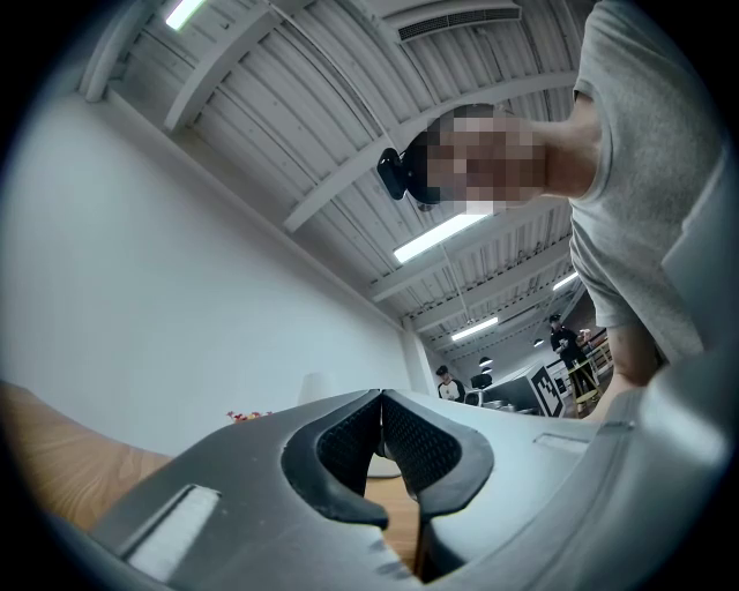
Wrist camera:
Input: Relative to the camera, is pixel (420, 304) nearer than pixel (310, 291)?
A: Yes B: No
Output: B
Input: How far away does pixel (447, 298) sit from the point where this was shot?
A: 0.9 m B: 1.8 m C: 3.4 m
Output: C
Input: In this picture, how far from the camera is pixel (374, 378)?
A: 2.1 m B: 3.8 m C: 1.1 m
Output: A
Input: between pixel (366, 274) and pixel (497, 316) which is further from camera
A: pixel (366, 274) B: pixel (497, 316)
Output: B
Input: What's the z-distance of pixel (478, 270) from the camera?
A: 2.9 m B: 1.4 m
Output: A
